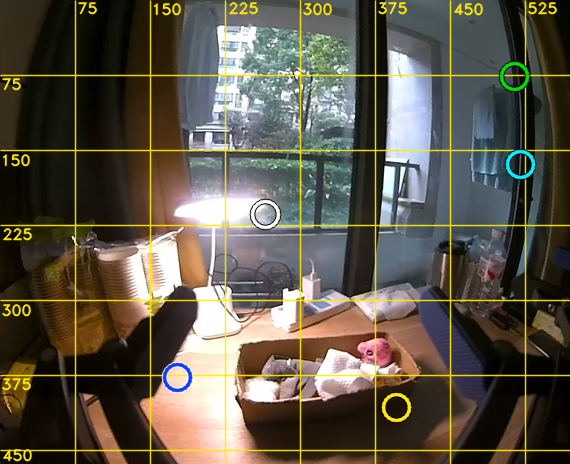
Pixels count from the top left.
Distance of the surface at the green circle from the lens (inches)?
29.4

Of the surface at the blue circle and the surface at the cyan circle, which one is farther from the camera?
surface at the cyan circle

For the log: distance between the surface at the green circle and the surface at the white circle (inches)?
51.3

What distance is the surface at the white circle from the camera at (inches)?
28.2

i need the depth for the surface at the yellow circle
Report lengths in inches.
13.0

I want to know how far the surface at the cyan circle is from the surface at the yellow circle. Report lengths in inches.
43.7

